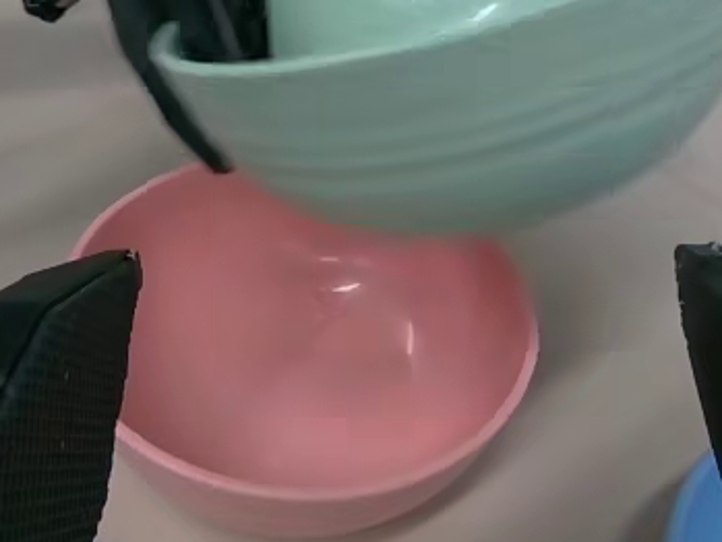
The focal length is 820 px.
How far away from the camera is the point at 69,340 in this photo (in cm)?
7.8

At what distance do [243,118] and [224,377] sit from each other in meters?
0.13

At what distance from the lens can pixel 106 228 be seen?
238 millimetres

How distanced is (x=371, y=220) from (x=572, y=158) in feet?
0.13

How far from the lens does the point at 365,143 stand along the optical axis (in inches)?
5.63

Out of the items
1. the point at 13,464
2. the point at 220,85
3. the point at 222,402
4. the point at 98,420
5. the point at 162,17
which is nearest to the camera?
the point at 13,464

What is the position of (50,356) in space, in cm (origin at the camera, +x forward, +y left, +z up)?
(7.4, 2.8, -0.8)

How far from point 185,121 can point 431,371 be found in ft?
0.40

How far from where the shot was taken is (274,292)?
0.946 ft

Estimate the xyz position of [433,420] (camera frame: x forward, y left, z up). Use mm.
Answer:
(258, -22, -46)

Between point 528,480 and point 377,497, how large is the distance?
3.37 inches

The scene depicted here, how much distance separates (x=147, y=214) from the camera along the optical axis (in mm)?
251

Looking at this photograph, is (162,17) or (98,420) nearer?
(98,420)

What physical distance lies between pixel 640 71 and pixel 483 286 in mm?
129

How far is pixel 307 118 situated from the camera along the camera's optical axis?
0.14 metres

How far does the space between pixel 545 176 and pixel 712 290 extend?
59mm

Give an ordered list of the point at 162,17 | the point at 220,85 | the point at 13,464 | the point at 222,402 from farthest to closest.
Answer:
the point at 222,402
the point at 162,17
the point at 220,85
the point at 13,464

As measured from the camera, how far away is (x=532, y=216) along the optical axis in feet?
0.53

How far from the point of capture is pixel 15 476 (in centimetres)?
6.6

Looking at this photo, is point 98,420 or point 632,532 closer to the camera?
point 98,420

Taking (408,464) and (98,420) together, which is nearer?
(98,420)

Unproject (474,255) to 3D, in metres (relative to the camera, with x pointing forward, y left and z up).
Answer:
(0.265, -0.036, 0.005)

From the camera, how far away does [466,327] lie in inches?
10.51
